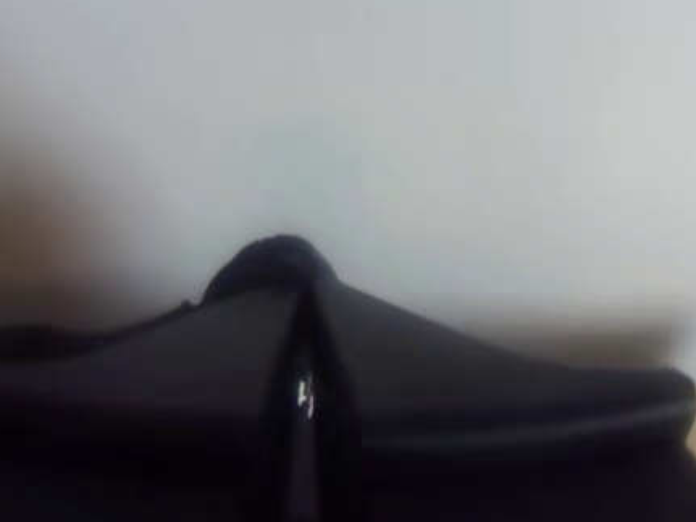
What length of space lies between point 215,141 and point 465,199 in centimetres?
15.0

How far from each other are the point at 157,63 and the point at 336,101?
98 mm

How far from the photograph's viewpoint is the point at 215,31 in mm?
257

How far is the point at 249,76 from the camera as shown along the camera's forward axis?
273 millimetres

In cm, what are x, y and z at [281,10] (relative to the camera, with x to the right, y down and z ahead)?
(-3.2, -12.2, 25.2)

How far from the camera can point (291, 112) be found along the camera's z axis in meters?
0.287

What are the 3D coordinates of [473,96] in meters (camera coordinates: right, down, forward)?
(0.069, -0.087, 0.286)

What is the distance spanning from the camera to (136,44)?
0.258 metres

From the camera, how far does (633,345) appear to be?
0.430m

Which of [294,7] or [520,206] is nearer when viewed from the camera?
[294,7]

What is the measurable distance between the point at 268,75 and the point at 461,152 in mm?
116

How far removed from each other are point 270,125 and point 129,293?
161mm

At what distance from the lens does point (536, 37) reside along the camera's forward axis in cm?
26.6

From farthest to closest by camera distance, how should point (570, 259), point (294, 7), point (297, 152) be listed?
point (570, 259)
point (297, 152)
point (294, 7)

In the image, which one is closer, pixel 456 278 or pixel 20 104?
pixel 20 104

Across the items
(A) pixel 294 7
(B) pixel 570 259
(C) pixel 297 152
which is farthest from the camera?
(B) pixel 570 259

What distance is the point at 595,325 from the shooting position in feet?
1.338

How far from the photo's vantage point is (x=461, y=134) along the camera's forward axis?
0.300m

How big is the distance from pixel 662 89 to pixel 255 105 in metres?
0.243

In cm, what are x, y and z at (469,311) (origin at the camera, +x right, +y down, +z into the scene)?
(8.5, 3.7, 38.6)

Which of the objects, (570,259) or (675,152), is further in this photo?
(570,259)

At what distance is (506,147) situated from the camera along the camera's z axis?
0.307m

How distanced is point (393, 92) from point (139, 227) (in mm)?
175
